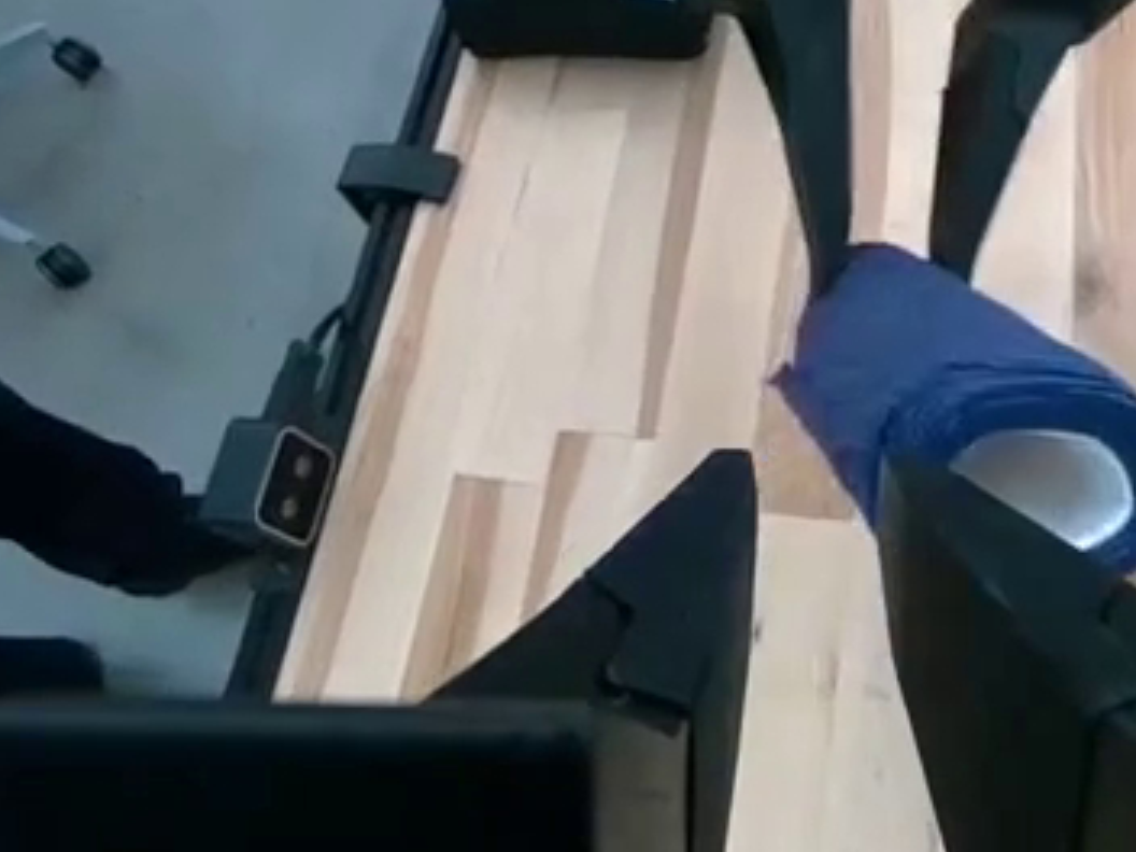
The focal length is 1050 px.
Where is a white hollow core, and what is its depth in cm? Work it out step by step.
Position in the image: (1050, 472)
Opposite edges: (991, 433), (1123, 518)
Span in the image = √((1123 - 991)² + (518 - 433)²) = 157 px
Actual span ≈ 2.0 cm
Distance = focal length · actual span / span in the image = 1050 · 2.0 / 157 = 13.4 cm
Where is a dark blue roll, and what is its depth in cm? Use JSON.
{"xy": [927, 375], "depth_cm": 13.8}
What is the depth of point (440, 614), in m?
0.441
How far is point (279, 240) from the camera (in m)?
1.503
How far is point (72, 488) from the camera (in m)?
1.111
